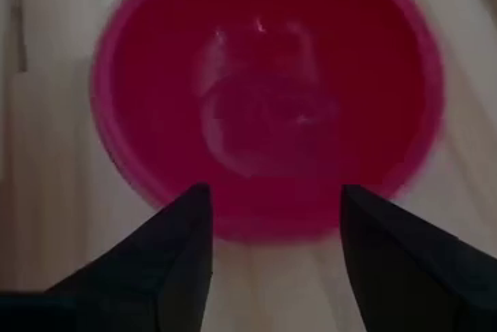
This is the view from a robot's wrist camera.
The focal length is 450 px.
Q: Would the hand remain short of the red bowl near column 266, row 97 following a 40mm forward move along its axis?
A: yes
